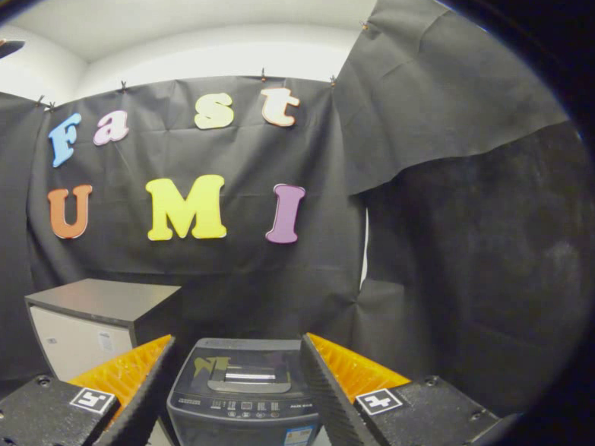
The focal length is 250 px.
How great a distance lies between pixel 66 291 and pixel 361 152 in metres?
1.168

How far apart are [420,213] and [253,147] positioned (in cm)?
74.0

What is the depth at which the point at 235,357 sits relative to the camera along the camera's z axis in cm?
60.9

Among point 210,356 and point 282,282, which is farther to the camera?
point 282,282

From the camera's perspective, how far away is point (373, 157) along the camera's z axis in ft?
2.837

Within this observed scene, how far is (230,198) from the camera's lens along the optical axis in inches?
39.60

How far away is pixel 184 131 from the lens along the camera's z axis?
3.211 ft

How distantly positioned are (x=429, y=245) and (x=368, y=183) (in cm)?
35.8

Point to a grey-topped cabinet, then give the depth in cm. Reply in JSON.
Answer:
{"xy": [93, 325], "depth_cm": 33.0}

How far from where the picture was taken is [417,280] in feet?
2.488

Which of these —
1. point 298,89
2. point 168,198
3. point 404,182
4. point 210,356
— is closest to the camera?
point 210,356

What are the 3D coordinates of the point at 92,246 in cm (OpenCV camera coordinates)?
(-95.7, 10.8, 85.2)

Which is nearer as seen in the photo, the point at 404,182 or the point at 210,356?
the point at 210,356

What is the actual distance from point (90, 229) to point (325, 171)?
1.159 m

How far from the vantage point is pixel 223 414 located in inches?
13.80

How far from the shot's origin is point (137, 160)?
92.0 cm

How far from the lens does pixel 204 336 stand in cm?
94.9

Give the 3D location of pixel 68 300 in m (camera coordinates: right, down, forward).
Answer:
(-0.537, 0.206, 0.359)
